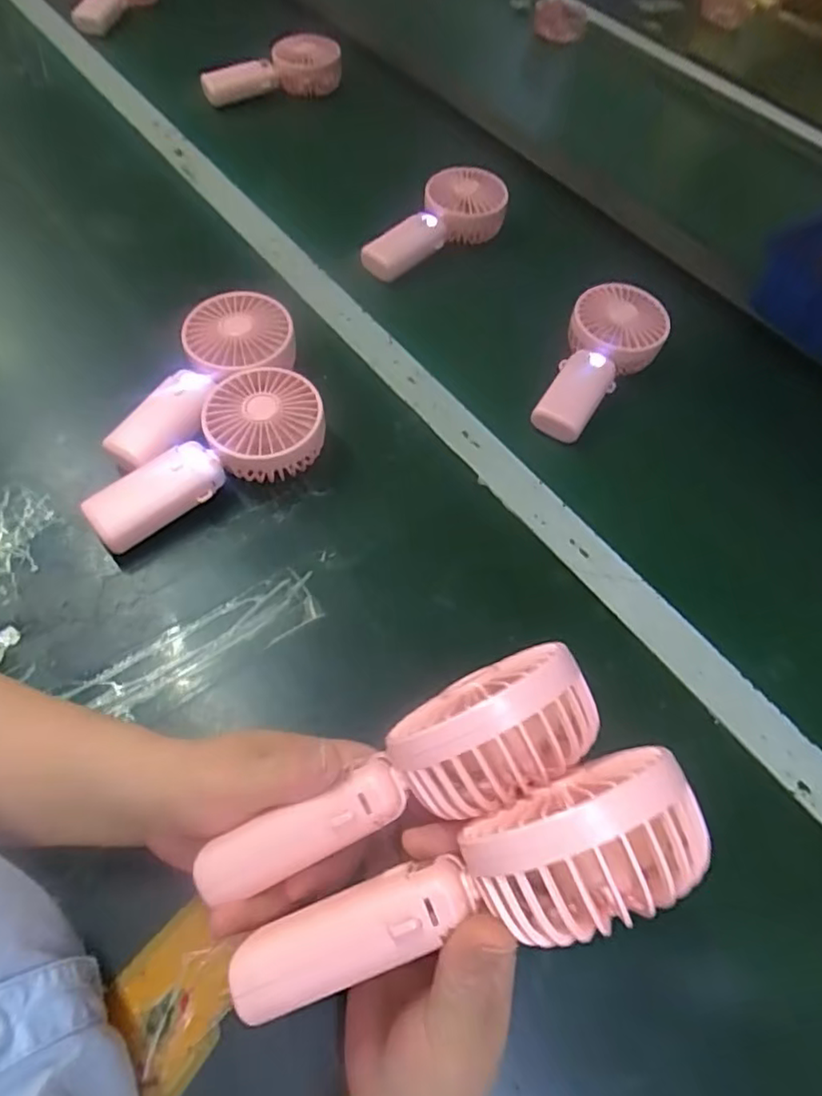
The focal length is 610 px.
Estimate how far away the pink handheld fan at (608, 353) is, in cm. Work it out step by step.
Endpoints: (633, 285), (569, 444)
True span ≈ 15.4 cm
Span in the image = √((633 - 569)² + (444 - 285)²) = 171 px
Distance = focal length × true span / span in the image = 610 × 15.4 / 171 = 54.9 cm
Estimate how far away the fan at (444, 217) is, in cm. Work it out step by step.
Endpoints: (360, 250), (507, 189)
True span ≈ 17.1 cm
Span in the image = √((507 - 360)² + (250 - 189)²) = 159 px
Distance = focal length × true span / span in the image = 610 × 17.1 / 159 = 65.6 cm
